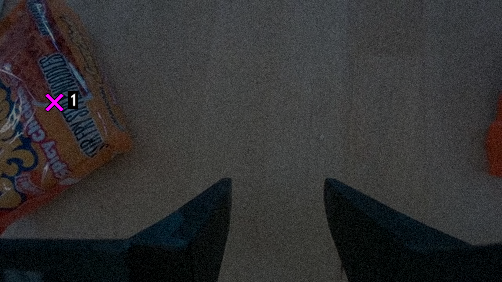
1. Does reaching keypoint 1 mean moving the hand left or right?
left
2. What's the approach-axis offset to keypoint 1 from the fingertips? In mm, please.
54 millimetres
